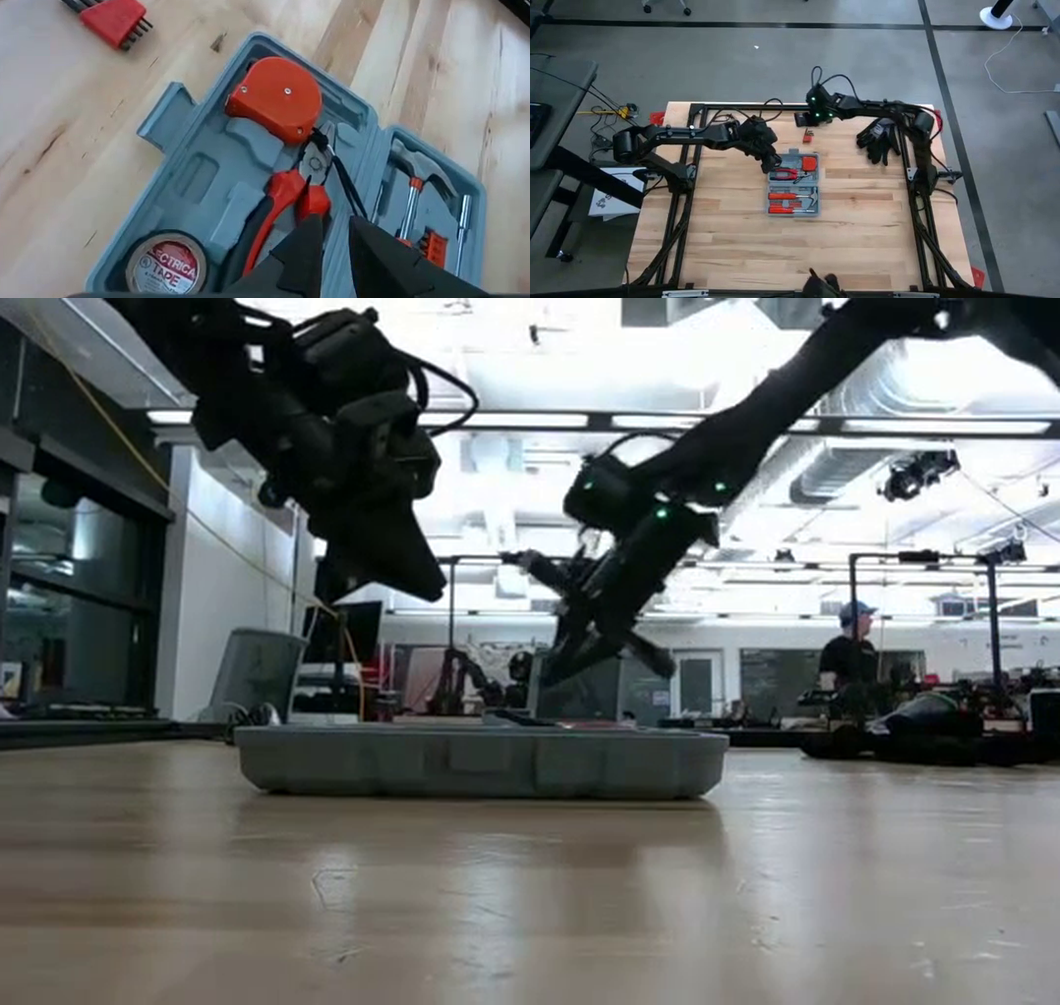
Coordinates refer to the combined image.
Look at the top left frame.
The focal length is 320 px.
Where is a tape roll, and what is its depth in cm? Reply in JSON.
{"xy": [164, 265], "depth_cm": 17.6}
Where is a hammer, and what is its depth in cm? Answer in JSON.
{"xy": [419, 185], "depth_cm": 26.9}
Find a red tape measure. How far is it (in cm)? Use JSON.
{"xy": [277, 97], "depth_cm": 22.5}
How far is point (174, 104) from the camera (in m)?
0.18
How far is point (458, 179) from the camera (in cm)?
29.1
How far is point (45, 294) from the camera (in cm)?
16.1
